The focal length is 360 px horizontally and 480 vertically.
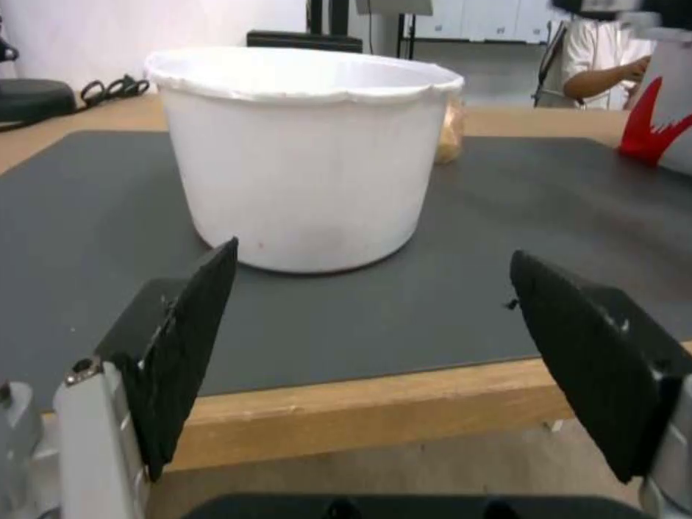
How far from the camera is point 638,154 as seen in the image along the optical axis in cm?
51.6

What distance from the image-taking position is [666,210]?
372 mm

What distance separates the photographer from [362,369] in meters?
0.185

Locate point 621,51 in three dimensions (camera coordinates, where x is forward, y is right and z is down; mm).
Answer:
(1840, 1432, -814)

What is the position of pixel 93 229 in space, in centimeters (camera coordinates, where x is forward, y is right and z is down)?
(27.1, -19.5, -1.7)

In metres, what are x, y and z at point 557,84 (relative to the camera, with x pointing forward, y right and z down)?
(1.956, 1.166, -0.724)

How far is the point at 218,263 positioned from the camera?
0.115 metres

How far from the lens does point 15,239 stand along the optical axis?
25.3 centimetres

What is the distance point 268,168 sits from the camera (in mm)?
208

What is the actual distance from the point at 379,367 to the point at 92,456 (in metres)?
0.139

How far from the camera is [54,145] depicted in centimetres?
41.2

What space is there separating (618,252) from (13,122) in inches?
28.70

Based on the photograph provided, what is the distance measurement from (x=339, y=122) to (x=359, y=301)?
8.3 centimetres

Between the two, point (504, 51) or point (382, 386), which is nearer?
point (382, 386)

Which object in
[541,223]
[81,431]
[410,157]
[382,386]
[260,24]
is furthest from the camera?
[260,24]

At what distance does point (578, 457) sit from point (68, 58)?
5.139ft

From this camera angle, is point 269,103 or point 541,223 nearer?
point 269,103

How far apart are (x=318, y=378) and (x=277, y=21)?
2.212 ft

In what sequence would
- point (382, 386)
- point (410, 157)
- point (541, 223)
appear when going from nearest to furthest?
point (382, 386), point (410, 157), point (541, 223)

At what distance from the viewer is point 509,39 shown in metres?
2.741

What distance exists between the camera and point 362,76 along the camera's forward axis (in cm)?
36.5

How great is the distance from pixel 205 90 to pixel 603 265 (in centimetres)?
30.1

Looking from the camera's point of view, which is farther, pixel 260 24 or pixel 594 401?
pixel 260 24
